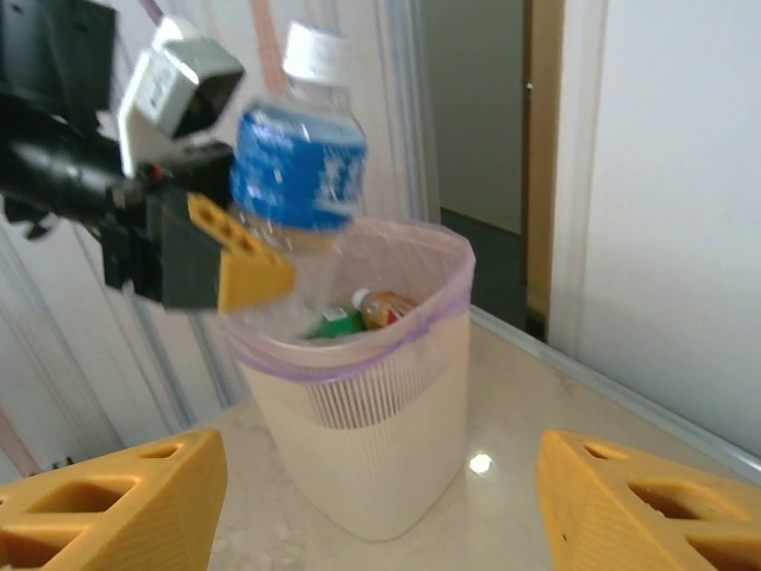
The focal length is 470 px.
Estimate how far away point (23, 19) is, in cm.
23.9
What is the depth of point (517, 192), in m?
2.72
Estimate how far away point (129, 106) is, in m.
0.23
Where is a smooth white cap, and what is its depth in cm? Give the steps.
Position in the image: (318, 56)
Endpoints: (287, 48), (350, 63)
Apparent span = √((350 − 287)² + (63 − 48)²) = 65 px
Real span ≈ 3.0 cm
Distance = focal length × real span / apparent span = 470 × 3.0 / 65 = 21.7 cm
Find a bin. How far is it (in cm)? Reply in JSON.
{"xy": [363, 411], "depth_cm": 42.1}
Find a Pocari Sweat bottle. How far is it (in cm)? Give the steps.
Position in the image: (302, 145)
Endpoints: (232, 170), (360, 193)
Apparent span = √((360 − 232)² + (193 − 170)²) = 130 px
Real span ≈ 6.4 cm
Distance = focal length × real span / apparent span = 470 × 6.4 / 130 = 23.1 cm
